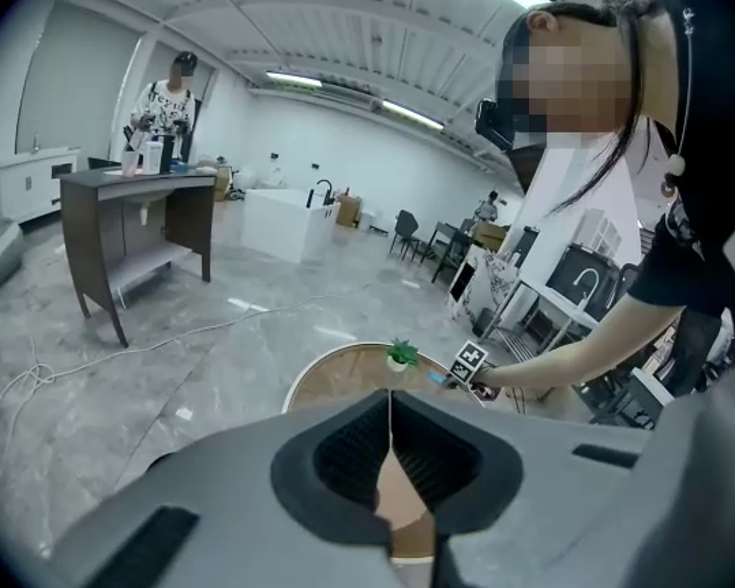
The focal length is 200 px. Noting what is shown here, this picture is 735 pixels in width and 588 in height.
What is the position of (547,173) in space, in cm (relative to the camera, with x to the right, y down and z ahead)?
(229.9, -156.8, 186.5)

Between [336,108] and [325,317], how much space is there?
14.671 ft

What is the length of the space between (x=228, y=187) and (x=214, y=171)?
8.924 ft

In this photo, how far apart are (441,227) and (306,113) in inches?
151.15

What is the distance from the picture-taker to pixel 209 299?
1.141m

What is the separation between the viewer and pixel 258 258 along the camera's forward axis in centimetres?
180.0

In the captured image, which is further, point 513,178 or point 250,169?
point 250,169

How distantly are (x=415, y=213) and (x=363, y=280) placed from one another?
3.002m

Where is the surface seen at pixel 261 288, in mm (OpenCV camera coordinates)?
(-781, -39, 1435)

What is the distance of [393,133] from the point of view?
3658mm

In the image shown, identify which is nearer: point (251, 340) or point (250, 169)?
point (251, 340)

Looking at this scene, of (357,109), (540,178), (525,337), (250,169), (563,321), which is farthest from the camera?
(250,169)

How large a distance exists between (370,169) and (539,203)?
334.0 centimetres

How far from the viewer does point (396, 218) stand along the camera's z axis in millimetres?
4484

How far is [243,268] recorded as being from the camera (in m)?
1.573

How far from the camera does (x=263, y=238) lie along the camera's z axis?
187.1cm

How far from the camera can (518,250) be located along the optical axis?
2082 millimetres

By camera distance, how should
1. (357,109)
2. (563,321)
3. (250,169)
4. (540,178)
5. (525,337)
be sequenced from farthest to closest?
(250,169)
(357,109)
(540,178)
(525,337)
(563,321)

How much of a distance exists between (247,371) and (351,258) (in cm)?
193.1

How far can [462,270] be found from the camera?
6.981ft

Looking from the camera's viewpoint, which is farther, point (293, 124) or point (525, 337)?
point (293, 124)

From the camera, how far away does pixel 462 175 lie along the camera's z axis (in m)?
3.884

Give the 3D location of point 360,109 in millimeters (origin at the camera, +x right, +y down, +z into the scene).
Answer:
(-199, -3691, 3309)
